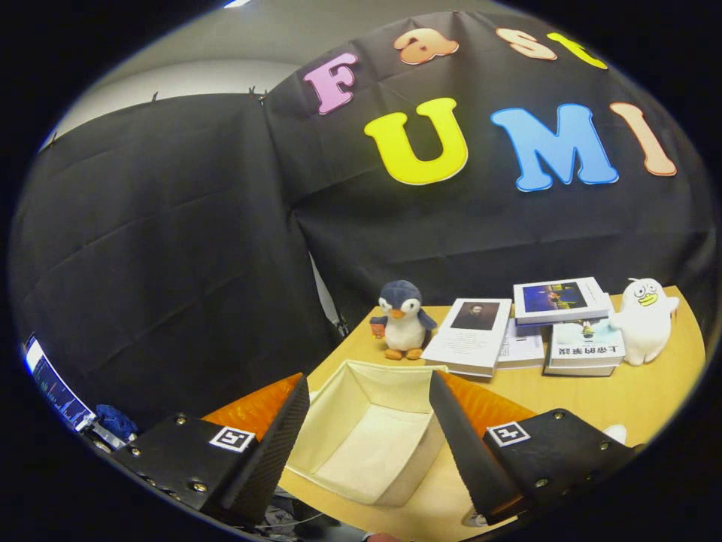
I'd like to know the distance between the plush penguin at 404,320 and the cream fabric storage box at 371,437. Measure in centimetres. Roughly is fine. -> 33 centimetres.
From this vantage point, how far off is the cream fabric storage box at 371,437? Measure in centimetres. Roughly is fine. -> 38 centimetres.
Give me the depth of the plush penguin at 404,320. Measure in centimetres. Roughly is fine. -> 59 centimetres.
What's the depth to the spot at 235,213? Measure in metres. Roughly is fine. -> 0.83 metres.
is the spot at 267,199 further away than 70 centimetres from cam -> Yep.
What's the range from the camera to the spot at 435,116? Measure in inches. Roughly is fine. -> 24 inches.
